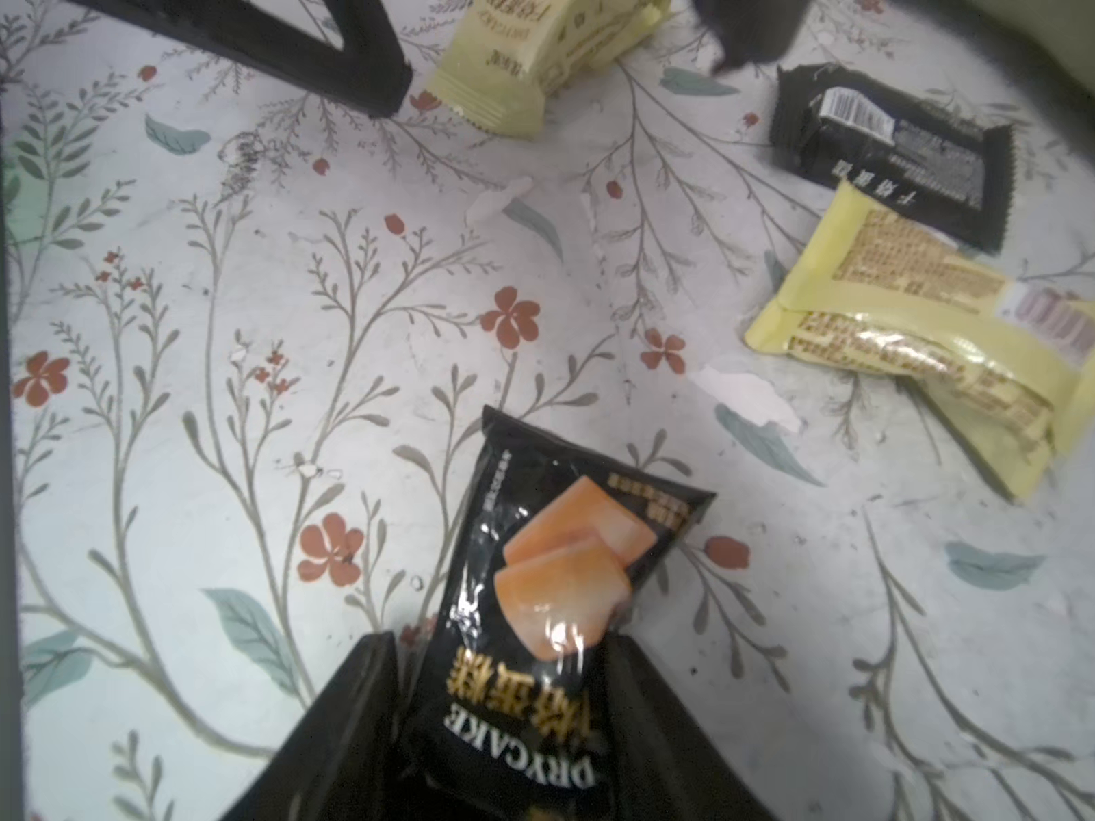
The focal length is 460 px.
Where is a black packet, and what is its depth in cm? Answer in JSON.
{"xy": [859, 132], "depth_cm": 15.7}
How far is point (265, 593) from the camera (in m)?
0.11
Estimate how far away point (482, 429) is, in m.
0.12
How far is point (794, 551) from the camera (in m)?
0.12
